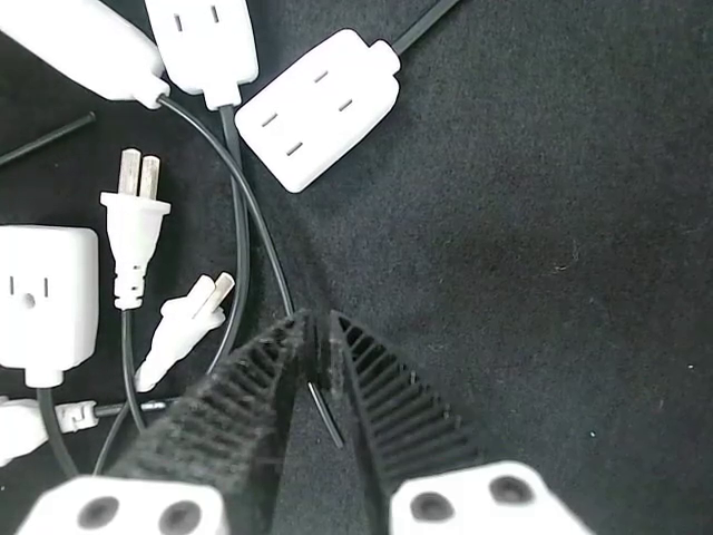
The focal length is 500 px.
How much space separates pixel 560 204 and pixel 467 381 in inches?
2.75

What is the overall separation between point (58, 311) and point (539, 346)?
165 mm

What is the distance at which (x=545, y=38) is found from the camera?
169 millimetres

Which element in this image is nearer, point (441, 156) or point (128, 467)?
point (128, 467)

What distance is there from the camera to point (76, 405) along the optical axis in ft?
0.605

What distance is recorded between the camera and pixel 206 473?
0.082 m

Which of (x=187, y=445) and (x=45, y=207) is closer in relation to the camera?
(x=187, y=445)

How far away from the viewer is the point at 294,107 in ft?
0.518

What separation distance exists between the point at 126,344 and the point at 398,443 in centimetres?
12.3

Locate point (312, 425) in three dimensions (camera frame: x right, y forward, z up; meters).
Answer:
(-0.014, 0.185, -0.060)

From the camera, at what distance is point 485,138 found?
0.173 m

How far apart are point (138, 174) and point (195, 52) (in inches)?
1.77

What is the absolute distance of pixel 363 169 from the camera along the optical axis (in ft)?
0.579

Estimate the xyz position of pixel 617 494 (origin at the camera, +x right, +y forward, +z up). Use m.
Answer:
(0.096, 0.182, -0.084)

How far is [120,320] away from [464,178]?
0.133m

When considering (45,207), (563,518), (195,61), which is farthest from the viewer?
(45,207)

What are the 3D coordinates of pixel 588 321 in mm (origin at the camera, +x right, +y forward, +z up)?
(83, 177, -21)

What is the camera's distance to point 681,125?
16.9 centimetres

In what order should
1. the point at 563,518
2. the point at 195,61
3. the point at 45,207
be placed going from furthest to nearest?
the point at 45,207, the point at 195,61, the point at 563,518

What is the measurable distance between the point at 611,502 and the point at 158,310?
177mm

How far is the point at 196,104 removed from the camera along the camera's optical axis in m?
0.177

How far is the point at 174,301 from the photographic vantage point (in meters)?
0.175

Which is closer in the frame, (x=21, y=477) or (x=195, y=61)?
(x=195, y=61)
